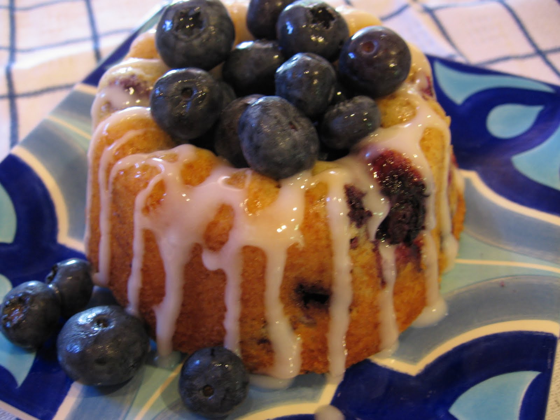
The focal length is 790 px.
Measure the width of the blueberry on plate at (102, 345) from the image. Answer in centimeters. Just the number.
1.8
